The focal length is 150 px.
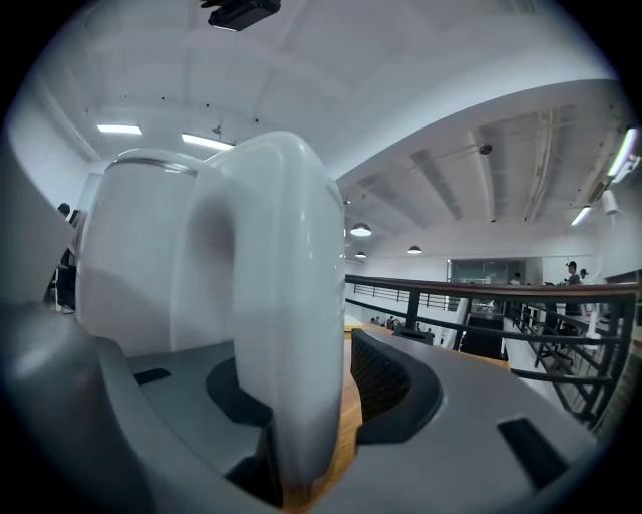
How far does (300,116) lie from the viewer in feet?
7.63

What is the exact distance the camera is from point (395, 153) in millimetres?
1246

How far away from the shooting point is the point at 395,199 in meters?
4.50

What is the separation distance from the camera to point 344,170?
1744 mm

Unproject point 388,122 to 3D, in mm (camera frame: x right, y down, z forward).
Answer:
(694, -1391, 1207)

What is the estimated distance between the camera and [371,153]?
138.0cm

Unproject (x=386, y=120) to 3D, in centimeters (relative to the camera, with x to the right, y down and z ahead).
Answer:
(69.1, -144.9, 123.4)

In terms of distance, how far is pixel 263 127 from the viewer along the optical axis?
2.56 meters

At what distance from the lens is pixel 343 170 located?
5.794 ft

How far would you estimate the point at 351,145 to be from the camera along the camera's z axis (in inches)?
67.23

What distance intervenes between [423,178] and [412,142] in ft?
10.17

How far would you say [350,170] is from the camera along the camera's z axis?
5.399 ft

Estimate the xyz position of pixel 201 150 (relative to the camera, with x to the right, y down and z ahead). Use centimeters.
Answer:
(-288.1, -250.9, 257.3)
